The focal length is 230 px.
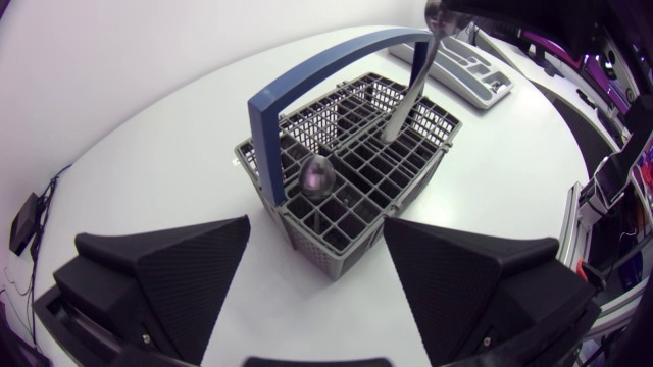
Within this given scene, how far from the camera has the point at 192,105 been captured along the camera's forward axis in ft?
1.577

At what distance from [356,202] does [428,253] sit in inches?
4.28

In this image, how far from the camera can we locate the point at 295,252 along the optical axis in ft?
0.896

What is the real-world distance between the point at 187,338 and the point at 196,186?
0.328 metres

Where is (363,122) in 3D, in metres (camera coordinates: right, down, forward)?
(0.049, -0.046, 0.236)

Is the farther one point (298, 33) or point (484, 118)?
point (298, 33)

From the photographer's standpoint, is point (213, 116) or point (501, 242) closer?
point (501, 242)

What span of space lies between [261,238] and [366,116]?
0.199 meters

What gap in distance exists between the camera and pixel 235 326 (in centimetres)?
21.2

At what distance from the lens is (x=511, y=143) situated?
37.3cm

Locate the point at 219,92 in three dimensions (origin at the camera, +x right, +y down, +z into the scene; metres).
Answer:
(-0.235, -0.179, 0.505)

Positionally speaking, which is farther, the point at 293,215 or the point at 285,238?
the point at 285,238

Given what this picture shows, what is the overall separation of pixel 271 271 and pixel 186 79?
1.882 ft

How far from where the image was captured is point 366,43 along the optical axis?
14.3cm

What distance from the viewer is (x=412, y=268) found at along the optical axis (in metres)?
0.085

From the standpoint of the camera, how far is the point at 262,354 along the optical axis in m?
0.193

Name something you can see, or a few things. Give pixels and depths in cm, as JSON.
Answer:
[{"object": "spoon", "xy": [315, 175], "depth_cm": 17.0}, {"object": "blue handle", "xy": [305, 87], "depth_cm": 12.7}]

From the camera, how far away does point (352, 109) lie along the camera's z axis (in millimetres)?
260
